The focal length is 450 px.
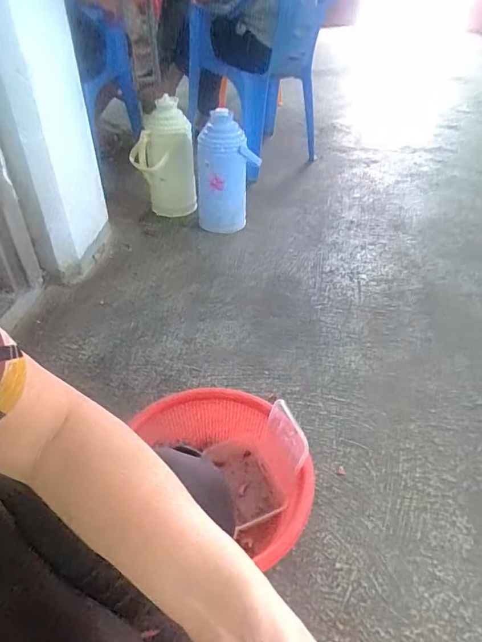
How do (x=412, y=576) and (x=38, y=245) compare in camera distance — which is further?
(x=38, y=245)

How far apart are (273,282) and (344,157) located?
95.0cm

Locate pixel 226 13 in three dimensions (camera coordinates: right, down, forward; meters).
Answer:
(-0.053, -1.125, 1.654)

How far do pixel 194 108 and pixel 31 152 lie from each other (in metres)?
1.294

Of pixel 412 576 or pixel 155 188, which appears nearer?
pixel 412 576

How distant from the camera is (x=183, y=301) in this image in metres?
1.295

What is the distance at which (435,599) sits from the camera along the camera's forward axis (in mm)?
717

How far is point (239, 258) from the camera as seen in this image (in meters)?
1.475

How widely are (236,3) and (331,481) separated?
5.189 ft

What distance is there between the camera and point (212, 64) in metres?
1.847

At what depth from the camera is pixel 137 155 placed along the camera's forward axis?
5.029 feet

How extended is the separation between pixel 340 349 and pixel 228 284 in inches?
15.36

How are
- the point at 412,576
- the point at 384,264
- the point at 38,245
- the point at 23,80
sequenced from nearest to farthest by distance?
the point at 412,576, the point at 23,80, the point at 38,245, the point at 384,264

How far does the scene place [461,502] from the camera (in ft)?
2.738

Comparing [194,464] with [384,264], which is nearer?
[194,464]

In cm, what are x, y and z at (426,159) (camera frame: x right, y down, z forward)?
(80.4, -70.0, 196.3)

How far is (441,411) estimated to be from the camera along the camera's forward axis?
98.8cm

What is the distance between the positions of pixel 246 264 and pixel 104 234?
466 mm

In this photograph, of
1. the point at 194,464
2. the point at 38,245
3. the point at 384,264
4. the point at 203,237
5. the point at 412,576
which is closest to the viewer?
the point at 194,464

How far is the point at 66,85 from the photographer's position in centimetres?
115.5

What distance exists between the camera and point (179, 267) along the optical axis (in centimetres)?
147.4

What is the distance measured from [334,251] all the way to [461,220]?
1.668 feet

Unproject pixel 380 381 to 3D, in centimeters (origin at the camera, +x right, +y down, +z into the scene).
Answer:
(32.5, 14.0, 105.6)
